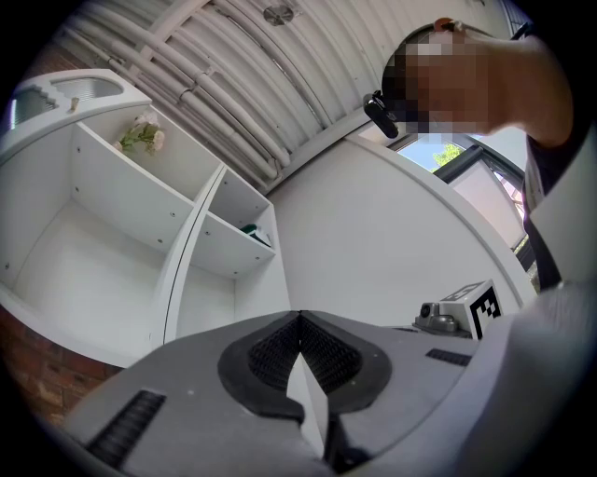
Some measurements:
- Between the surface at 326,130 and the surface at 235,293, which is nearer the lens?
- the surface at 235,293
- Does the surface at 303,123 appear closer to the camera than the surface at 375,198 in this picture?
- no
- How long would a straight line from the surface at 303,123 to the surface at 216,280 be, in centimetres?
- 162.3 cm
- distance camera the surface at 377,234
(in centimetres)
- 66.5 cm
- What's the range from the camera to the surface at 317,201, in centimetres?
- 104.3 cm
